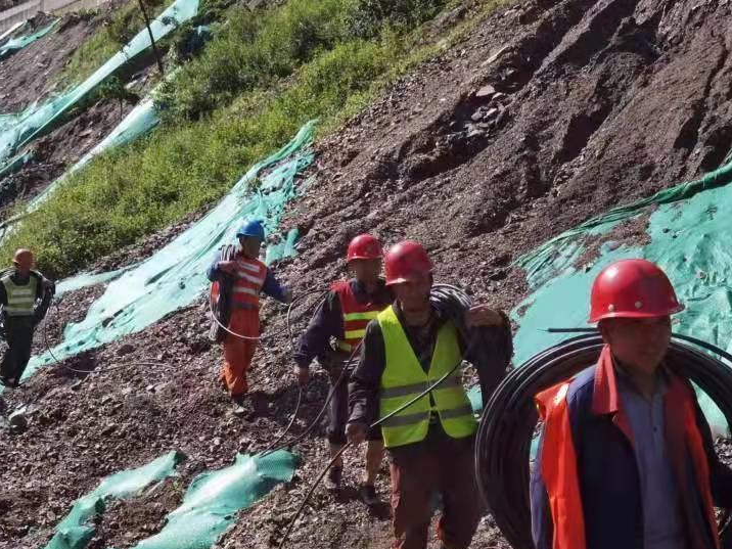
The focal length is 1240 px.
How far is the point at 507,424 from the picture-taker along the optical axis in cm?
366

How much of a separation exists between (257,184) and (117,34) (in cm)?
1188

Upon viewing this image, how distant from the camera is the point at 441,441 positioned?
4.84 m

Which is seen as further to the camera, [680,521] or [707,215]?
[707,215]

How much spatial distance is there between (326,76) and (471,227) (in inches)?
233

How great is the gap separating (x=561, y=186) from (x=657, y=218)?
1519mm

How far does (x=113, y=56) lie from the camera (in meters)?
21.6

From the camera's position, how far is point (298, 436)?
7.31 metres

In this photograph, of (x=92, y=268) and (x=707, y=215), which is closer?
(x=707, y=215)

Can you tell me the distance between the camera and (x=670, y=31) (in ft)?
31.2

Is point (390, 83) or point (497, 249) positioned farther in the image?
point (390, 83)

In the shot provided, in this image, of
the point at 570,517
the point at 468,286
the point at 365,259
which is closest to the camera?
the point at 570,517

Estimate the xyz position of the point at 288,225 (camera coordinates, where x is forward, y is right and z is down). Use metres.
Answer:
(10.47, -0.65, -0.41)

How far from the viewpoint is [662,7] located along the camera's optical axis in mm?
9798

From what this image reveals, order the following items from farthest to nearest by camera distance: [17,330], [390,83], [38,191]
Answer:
[38,191] → [390,83] → [17,330]

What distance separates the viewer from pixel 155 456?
767 centimetres

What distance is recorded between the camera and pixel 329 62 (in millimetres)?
14286

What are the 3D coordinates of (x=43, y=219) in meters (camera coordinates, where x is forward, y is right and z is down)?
(14.64, -3.79, -0.64)

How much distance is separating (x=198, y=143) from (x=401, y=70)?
326 centimetres

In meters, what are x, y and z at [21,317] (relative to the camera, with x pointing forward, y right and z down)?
(9.71, -2.69, 0.34)

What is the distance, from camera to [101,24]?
980 inches

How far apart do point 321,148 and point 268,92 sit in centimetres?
367

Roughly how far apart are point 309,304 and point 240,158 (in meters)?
5.17
